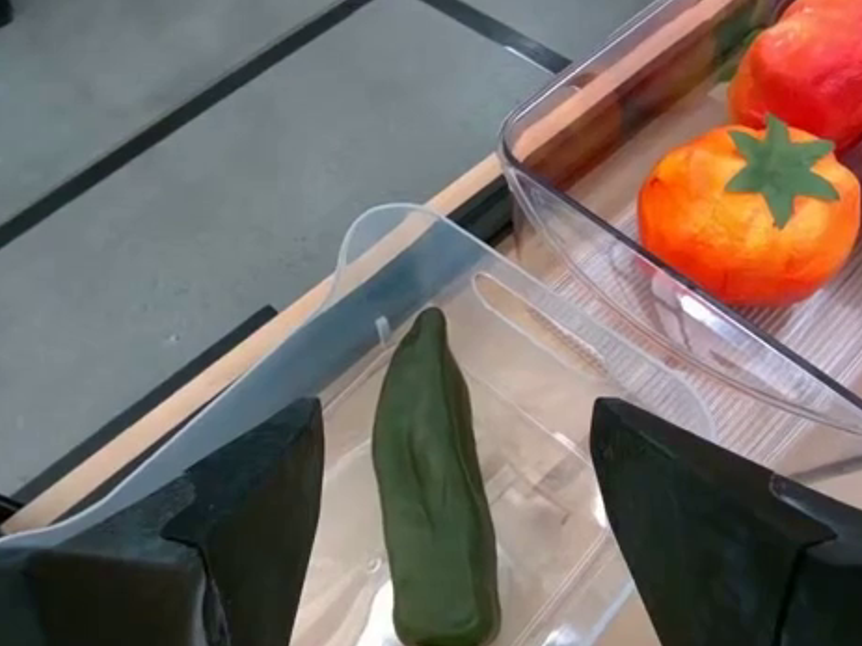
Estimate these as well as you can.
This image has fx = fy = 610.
Prompt: Am I, at my fingertips, closer than 20 cm to the dark green vegetable? (Y/N)
Response: Y

